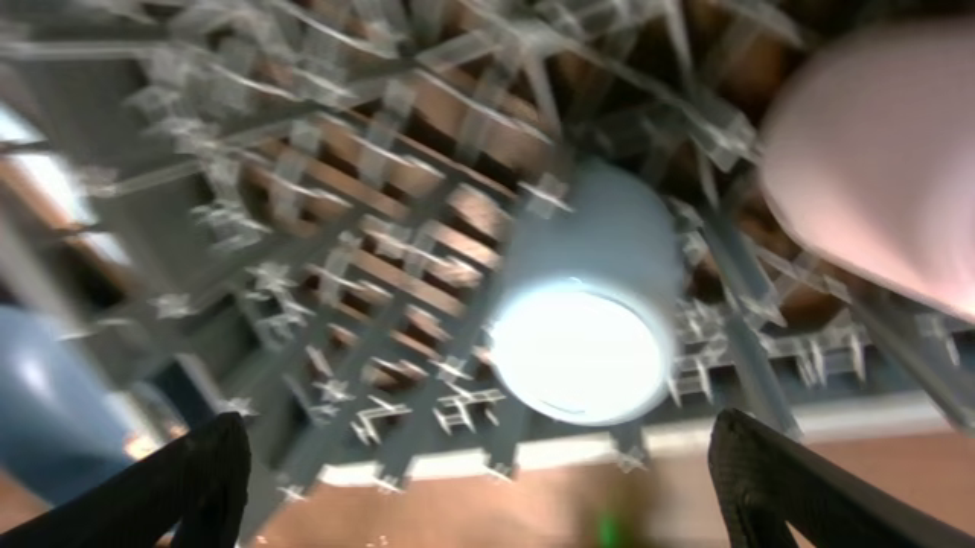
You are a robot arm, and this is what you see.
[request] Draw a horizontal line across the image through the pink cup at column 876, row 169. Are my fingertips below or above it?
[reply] below
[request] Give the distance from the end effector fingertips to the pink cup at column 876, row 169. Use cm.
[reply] 11.3
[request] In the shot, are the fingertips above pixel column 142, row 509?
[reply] yes
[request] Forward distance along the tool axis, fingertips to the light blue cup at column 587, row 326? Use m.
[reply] 0.054
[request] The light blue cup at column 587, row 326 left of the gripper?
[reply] no
